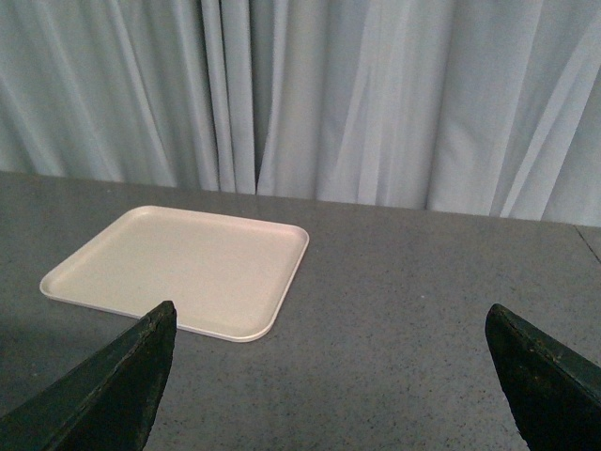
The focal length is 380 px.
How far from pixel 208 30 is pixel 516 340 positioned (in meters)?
0.571

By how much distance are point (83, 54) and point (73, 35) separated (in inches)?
1.14

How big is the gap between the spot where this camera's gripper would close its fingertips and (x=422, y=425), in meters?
0.279

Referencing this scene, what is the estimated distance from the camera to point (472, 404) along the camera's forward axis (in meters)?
0.334

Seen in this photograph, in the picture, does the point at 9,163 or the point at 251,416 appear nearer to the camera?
the point at 251,416

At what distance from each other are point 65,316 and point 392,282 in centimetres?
39.4

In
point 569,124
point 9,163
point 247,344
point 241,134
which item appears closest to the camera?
point 247,344

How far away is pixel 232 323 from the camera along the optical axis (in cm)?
41.9

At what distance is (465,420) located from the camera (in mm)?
322

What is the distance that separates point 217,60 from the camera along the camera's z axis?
555 millimetres

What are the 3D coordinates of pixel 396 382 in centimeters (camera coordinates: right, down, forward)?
(9.1, 14.6, 35.4)

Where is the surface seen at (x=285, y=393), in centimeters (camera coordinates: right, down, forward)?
(-1.4, 15.1, 34.6)

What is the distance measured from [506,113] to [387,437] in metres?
0.427

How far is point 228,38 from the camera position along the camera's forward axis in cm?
53.6

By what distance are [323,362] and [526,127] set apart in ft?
1.366

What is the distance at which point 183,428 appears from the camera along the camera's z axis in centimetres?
31.7

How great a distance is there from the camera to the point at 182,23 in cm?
53.3

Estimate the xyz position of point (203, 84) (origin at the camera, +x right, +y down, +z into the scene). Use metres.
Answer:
(-0.155, -0.232, 0.593)

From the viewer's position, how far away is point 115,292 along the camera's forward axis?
1.522ft

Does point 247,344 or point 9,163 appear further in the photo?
point 9,163

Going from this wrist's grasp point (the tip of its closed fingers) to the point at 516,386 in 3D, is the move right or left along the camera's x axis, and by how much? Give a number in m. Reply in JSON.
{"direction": "right", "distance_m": 0.042}

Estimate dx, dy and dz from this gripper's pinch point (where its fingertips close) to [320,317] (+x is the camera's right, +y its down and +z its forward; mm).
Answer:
(15, 77, 327)

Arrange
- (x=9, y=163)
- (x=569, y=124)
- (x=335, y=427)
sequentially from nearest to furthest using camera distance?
(x=335, y=427)
(x=569, y=124)
(x=9, y=163)

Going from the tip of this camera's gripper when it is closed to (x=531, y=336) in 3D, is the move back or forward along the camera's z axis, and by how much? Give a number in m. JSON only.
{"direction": "back", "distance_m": 0.018}

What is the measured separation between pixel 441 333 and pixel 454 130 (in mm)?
297

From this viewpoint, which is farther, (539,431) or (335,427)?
(335,427)

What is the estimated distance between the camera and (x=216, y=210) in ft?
2.114
